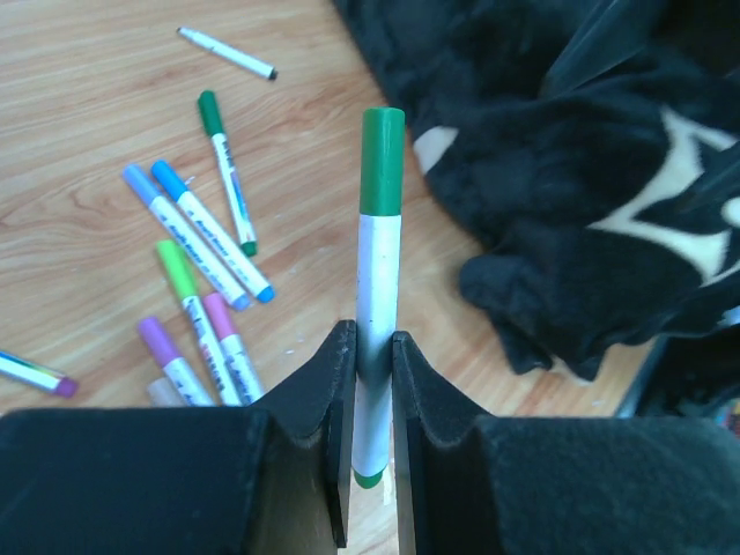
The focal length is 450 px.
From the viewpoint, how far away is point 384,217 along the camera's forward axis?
0.427 feet

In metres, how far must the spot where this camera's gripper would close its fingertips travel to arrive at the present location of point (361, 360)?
0.012

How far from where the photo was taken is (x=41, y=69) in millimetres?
311

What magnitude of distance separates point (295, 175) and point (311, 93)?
9.5 centimetres

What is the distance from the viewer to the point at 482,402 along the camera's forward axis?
0.338 meters

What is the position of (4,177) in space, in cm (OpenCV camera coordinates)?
(-22.8, -6.4, 27.3)

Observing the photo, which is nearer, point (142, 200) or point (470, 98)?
point (142, 200)

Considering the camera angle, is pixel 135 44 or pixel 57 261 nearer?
pixel 57 261

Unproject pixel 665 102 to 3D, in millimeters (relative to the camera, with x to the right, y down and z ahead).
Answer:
(185, -115, 287)

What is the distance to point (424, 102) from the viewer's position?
401 mm

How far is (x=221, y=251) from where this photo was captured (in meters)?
0.300

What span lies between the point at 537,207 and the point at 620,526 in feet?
1.022

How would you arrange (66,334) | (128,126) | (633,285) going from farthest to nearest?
(128,126), (633,285), (66,334)

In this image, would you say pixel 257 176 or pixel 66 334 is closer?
pixel 66 334

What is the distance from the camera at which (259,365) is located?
0.940 ft

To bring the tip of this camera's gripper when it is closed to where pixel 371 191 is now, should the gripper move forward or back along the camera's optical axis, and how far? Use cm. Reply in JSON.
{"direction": "back", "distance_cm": 2.0}

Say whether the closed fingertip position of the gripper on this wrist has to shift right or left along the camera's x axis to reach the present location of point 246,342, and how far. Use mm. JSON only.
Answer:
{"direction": "left", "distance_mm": 83}

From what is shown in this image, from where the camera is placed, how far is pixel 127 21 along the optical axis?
35.7 cm

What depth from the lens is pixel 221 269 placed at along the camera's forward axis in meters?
0.293

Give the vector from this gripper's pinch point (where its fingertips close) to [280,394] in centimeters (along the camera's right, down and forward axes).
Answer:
(-1.8, 0.3, -6.2)

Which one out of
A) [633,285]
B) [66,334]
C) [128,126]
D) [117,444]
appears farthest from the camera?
[128,126]

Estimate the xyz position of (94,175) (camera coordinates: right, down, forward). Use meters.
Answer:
(-0.187, -0.070, 0.295)

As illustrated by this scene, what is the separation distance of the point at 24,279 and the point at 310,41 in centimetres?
32.0

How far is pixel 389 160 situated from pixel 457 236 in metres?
0.279

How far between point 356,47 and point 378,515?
41.7 cm

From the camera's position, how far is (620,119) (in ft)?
0.933

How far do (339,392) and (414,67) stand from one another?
0.380 metres
